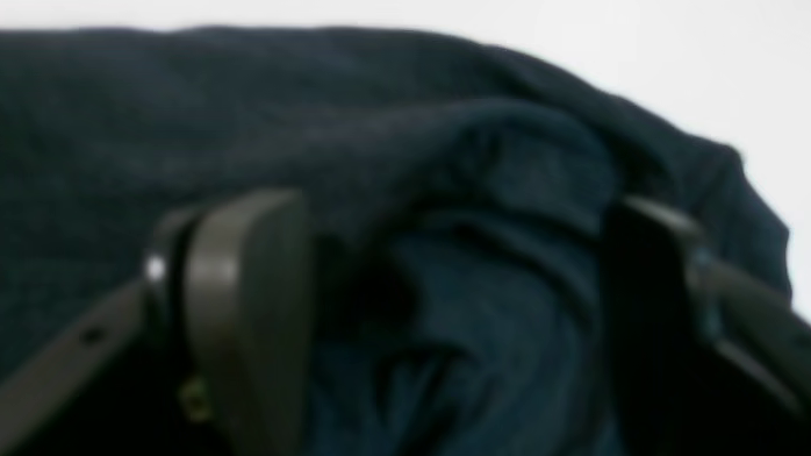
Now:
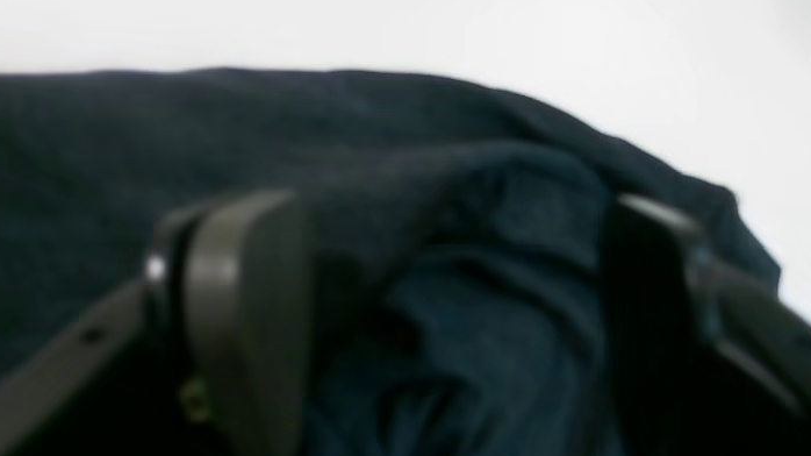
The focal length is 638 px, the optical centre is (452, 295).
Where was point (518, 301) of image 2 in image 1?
[523, 262]
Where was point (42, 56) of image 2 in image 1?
[37, 13]
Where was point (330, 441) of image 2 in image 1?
[329, 402]
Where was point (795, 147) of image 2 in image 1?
[808, 112]
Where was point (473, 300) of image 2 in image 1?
[476, 260]
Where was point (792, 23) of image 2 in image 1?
out of view
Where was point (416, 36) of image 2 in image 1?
out of view
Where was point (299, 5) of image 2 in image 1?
out of view
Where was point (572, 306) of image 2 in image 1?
[578, 267]
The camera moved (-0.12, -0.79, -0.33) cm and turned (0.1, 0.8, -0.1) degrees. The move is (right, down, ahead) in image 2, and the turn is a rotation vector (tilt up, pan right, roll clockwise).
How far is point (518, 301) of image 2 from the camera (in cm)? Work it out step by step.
Same point in image 1: (523, 262)
Lens distortion: small
With the camera's turn undone = (523, 262) rotated by (-0.1, -0.8, 0.1) degrees = (514, 263)
Shift in y = 263 - 301 = -38 px
Pixels from centre = 263 - 295 = -32 px
Depth = (focal length × move down - pixels from centre × move ahead) / shift = (638 × (-0.79) - (-32) × (-0.33)) / (-38) = (-504.02 - 10.56) / (-38) = -514.58 / (-38) = 13.5 cm
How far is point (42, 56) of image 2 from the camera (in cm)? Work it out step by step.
Same point in image 1: (37, 13)
Lens distortion: small
With the camera's turn undone = (37, 13) rotated by (-0.1, -0.8, 0.1) degrees = (25, 11)
Shift in y = 11 - 56 = -45 px
Pixels from centre = 11 - 295 = -284 px
Depth = (focal length × move down - pixels from centre × move ahead) / shift = (638 × (-0.79) - (-284) × (-0.33)) / (-45) = (-504.02 - 93.72) / (-45) = -597.74 / (-45) = 13.3 cm
